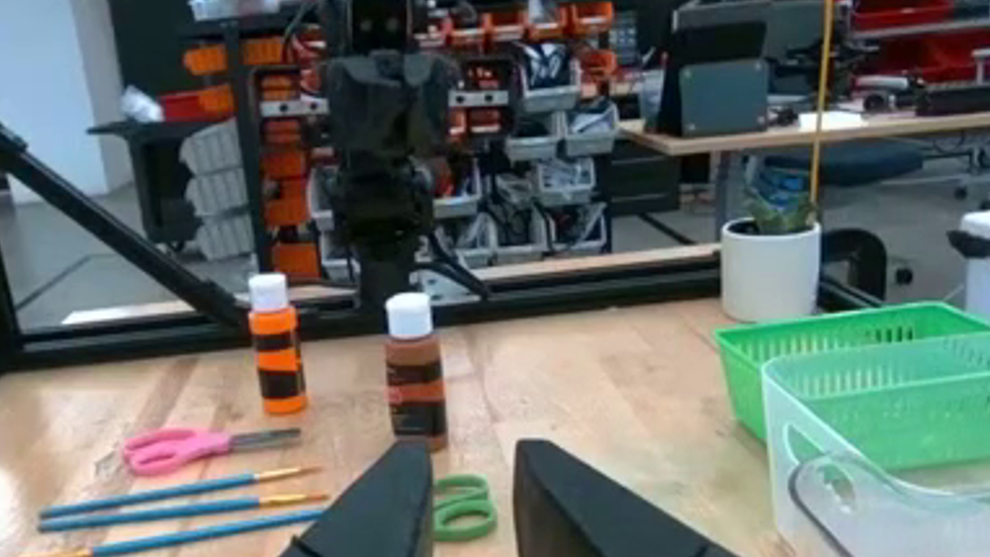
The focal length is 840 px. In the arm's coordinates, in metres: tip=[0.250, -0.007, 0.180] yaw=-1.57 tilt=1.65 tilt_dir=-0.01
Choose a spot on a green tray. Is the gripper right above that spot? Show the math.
Green tray: pixel (944, 402)
Going straight down, the gripper lands: below the image
Gap right in the image ≈ 0.255 m
Gap up in the image ≈ 0.289 m
Image right, in the arm's axes = (cos(yaw), sin(yaw)) = (cos(-1.57), sin(-1.57)) = (0.001, -1.000)
Image up, in the arm's axes = (-sin(yaw), cos(yaw)) = (1.000, 0.001)
Move = gap right × image right + gap up × image up = 0.255 × (0.001, -1.000) + 0.289 × (1.000, 0.001) = (0.289, -0.255) m
Goal = tip + move = (0.250, -0.007) + (0.289, -0.255) = (0.539, -0.262) m
Length of the move = √(0.289² + (-0.255)²) = 0.385 m
Lined up (within 0.02 m)? 0.385 ≥ 0.02, so no
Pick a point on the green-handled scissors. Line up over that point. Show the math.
Green-handled scissors: pixel (462, 490)
Going straight down, the gripper lands: below the image
Gap right in the image ≈ 0.013 m
Gap up in the image ≈ 0.328 m
Image right, in the arm's axes = (cos(yaw), sin(yaw)) = (cos(-1.57), sin(-1.57)) = (0.001, -1.000)
Image up, in the arm's axes = (-sin(yaw), cos(yaw)) = (1.000, 0.001)
Move = gap right × image right + gap up × image up = 0.013 × (0.001, -1.000) + 0.328 × (1.000, 0.001) = (0.328, -0.013) m
Goal = tip + move = (0.250, -0.007) + (0.328, -0.013) = (0.578, -0.020) m
Length of the move = √(0.328² + (-0.013)²) = 0.328 m
Lined up already (within 0.02 m)? 0.328 ≥ 0.02, so no
